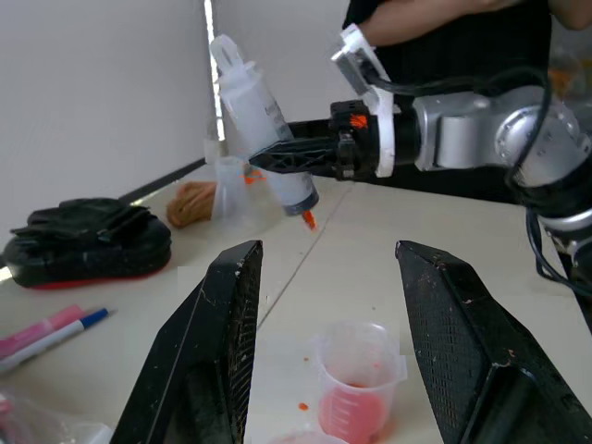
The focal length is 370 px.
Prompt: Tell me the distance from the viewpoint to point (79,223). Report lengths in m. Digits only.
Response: 0.52

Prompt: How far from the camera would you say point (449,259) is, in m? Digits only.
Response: 0.08

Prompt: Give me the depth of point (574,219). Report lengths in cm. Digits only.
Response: 29

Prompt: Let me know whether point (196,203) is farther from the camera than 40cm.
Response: Yep

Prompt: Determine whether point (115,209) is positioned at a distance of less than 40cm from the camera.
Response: Nope

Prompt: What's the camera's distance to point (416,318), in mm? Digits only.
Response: 90

